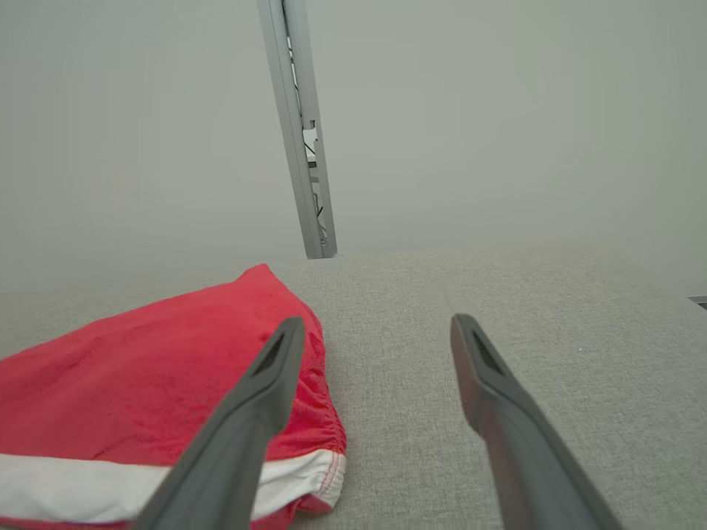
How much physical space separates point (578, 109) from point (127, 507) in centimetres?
76.5

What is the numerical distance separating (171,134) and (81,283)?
38.3 centimetres

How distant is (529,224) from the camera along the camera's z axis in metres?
0.71

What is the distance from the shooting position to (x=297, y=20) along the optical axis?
0.56 m

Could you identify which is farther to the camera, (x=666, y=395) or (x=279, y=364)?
(x=666, y=395)

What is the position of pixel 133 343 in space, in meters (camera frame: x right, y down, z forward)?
(-0.126, 0.045, 0.211)

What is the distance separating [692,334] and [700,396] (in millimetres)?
79

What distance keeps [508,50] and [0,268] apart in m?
1.05

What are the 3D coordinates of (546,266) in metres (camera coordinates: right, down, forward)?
(0.211, 0.001, 0.387)

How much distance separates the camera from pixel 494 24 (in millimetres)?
555

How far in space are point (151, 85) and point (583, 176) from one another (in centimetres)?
78.0

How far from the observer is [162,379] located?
0.19 metres

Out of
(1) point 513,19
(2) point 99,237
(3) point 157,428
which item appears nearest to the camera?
(3) point 157,428

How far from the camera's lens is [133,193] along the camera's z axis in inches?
26.74

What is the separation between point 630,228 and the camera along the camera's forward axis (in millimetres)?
707

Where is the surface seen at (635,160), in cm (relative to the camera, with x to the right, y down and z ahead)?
(52.8, -19.5, 64.3)

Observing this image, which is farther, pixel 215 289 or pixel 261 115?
pixel 261 115

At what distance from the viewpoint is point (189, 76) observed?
0.59 meters

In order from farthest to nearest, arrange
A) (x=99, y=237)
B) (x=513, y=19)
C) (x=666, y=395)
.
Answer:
(x=99, y=237)
(x=513, y=19)
(x=666, y=395)

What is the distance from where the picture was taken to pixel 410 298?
338 millimetres

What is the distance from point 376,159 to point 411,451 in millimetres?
548

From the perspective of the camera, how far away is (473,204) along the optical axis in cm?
69.3

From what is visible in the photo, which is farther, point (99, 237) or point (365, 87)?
point (99, 237)
